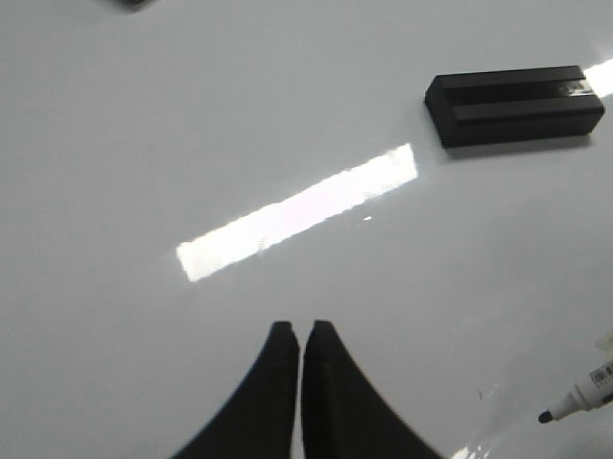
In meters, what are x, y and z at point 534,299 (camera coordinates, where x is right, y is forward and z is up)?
(0.139, 0.320, -0.043)

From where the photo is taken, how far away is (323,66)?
40.7 centimetres

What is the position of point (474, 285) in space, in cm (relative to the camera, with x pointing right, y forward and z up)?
(10.4, 32.2, -3.4)

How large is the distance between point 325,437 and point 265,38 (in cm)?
39.2

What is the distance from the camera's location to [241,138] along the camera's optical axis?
14.33 inches

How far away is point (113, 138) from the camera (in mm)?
356

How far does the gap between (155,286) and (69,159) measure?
11.3cm

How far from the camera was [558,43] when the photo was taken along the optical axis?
1.448ft

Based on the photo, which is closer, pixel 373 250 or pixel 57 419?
pixel 57 419

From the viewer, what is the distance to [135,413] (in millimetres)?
271

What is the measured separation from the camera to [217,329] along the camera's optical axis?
0.971ft

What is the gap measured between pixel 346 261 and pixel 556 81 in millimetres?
217

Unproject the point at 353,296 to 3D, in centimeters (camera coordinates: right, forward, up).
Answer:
(2.8, 31.2, -4.1)

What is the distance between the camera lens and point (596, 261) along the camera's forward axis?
1.104 ft

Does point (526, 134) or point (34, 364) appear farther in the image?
point (526, 134)

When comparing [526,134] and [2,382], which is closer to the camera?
[2,382]

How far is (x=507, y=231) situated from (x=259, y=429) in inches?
12.00

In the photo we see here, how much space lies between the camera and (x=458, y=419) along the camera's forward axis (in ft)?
0.929

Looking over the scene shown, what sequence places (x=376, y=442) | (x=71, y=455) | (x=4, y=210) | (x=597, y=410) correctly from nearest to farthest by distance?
(x=376, y=442)
(x=71, y=455)
(x=597, y=410)
(x=4, y=210)

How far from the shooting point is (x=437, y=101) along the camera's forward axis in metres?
0.380

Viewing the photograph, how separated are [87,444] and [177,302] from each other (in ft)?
0.274

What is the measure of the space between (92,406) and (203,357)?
2.36 inches

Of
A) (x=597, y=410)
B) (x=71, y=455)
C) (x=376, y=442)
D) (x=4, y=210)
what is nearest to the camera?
(x=376, y=442)
